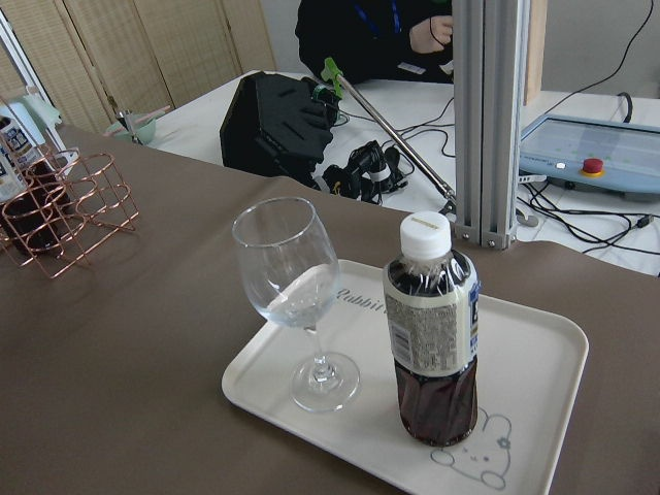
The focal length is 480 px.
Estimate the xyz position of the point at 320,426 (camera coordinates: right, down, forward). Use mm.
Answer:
(-10, 164, 432)

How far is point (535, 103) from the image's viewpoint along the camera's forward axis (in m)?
1.10

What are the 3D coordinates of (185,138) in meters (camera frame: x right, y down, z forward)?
(-0.400, -0.293, 1.305)

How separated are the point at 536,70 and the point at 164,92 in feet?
5.22

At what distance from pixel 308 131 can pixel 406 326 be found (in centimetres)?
67.4

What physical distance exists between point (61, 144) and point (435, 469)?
99.8 cm

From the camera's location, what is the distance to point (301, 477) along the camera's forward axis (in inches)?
15.76

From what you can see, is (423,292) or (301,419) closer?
(423,292)

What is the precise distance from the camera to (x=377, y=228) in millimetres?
653

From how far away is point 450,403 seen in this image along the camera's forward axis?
1.196 feet

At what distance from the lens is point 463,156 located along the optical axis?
525mm

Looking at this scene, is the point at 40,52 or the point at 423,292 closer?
the point at 423,292

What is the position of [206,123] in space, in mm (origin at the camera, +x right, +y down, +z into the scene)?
(-358, -352, 1370)

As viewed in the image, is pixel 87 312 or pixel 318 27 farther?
pixel 318 27

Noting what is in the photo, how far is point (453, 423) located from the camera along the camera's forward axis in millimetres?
378

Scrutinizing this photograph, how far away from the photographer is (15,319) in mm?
642

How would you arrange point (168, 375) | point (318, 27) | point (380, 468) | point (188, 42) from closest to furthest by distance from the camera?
point (380, 468) < point (168, 375) < point (318, 27) < point (188, 42)

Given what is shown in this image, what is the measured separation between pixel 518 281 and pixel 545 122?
0.57m

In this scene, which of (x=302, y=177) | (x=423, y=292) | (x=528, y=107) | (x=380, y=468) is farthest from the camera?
(x=528, y=107)

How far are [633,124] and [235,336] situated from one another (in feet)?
2.91

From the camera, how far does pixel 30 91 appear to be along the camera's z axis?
950mm

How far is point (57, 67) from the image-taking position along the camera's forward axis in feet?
5.24

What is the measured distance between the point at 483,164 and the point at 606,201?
14.93 inches
